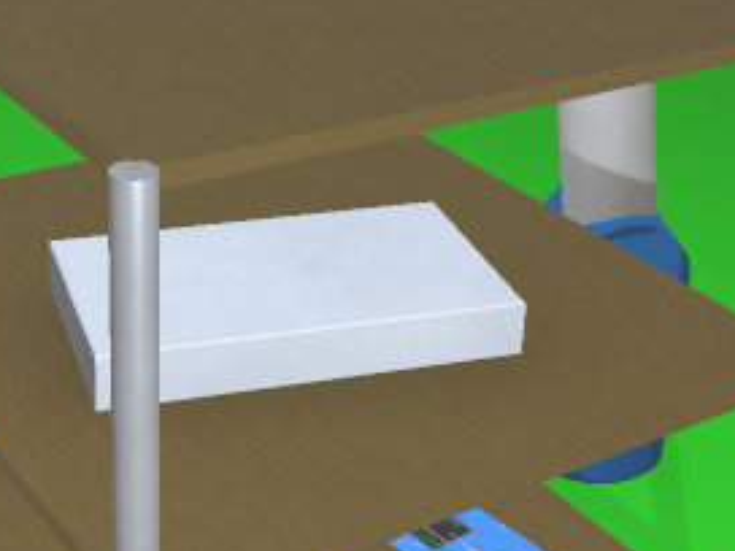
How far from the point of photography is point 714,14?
1.870 ft

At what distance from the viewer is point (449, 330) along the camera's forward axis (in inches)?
24.68

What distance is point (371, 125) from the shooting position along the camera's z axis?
46.6 cm

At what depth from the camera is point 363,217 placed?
2.278ft

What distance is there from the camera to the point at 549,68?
51.1 cm

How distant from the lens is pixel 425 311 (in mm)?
622
